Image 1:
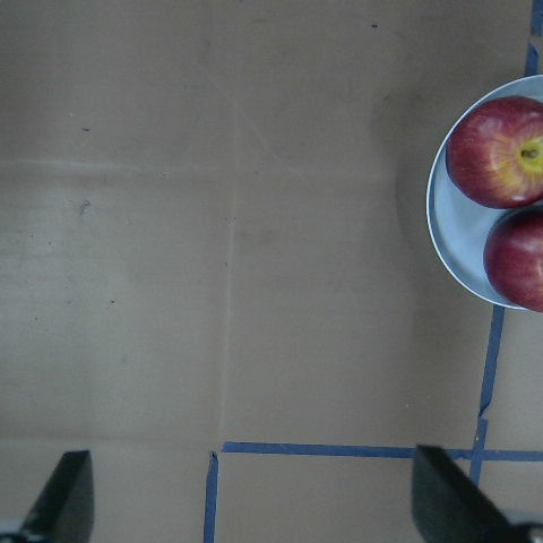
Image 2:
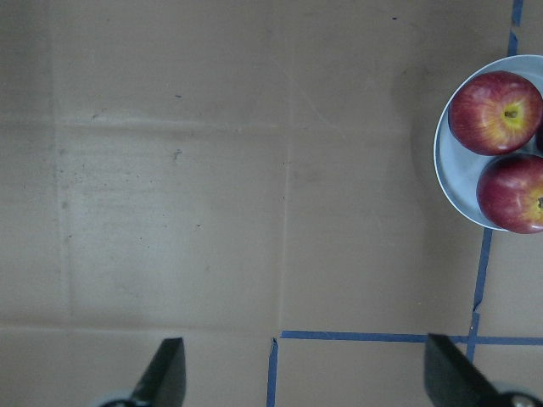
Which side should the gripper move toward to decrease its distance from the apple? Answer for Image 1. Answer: right
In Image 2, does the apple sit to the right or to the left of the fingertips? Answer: right
